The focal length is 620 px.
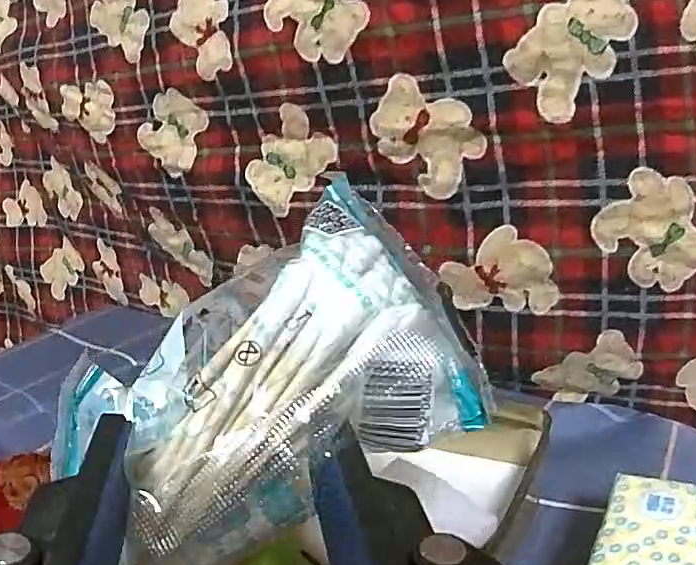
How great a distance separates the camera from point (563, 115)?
0.314 metres

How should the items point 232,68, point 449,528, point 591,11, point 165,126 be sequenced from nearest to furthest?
1. point 449,528
2. point 591,11
3. point 232,68
4. point 165,126

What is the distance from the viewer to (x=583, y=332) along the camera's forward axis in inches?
14.35

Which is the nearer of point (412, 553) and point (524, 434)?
point (412, 553)

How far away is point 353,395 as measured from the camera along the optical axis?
0.114 meters

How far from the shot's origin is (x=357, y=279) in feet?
0.409

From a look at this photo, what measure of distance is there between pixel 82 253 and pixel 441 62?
1.587 ft

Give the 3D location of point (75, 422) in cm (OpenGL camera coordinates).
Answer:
(-6.2, -3.3, -13.0)

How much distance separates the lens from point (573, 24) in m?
0.288

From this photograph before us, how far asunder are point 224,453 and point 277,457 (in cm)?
1.0

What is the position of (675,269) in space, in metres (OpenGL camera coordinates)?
(0.191, 0.006, -0.319)

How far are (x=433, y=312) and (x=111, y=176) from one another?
1.533ft

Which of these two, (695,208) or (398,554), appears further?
(695,208)

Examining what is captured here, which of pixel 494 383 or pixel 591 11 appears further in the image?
pixel 494 383

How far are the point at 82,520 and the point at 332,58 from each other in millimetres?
332

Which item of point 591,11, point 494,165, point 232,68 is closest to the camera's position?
point 591,11

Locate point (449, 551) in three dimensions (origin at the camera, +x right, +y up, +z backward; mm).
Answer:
(16, -38, -82)

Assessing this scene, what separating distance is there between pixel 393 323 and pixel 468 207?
0.262 m

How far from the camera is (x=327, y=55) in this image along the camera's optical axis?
0.363 meters

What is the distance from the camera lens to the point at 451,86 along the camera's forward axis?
1.108 ft

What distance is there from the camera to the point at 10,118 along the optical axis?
629 mm

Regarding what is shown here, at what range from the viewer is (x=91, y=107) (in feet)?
1.606

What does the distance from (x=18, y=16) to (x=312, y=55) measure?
0.355 m
